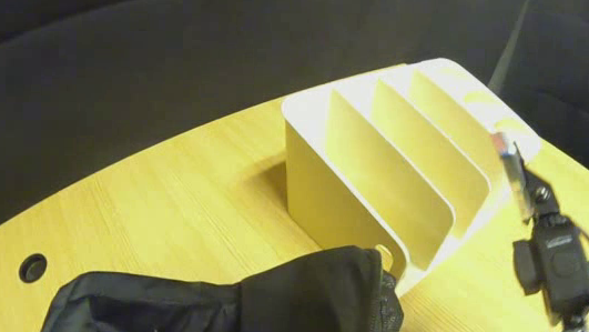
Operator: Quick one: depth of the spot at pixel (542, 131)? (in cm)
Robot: approx. 100.3 cm
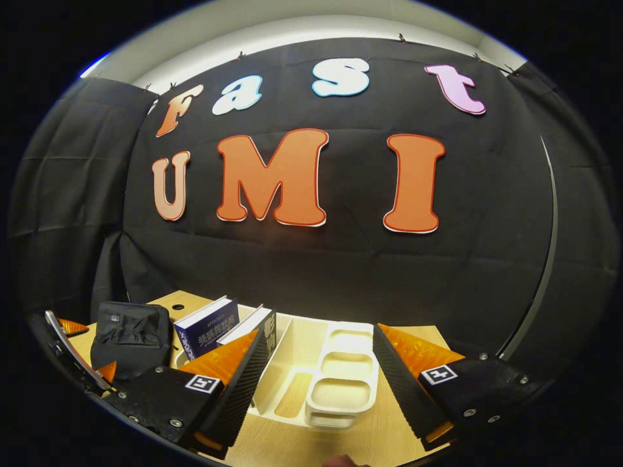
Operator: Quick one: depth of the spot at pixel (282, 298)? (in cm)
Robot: approx. 68.4 cm
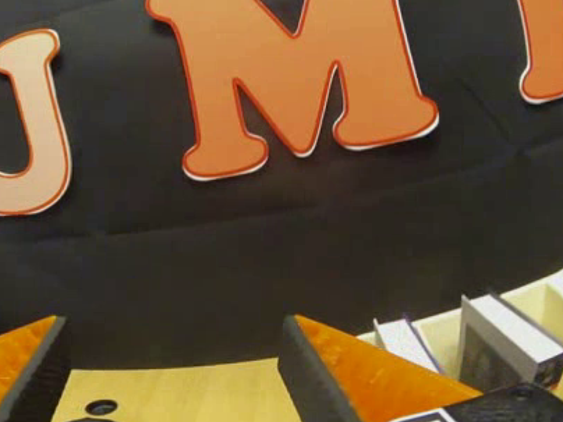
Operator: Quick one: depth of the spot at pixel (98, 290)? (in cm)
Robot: approx. 69.3 cm
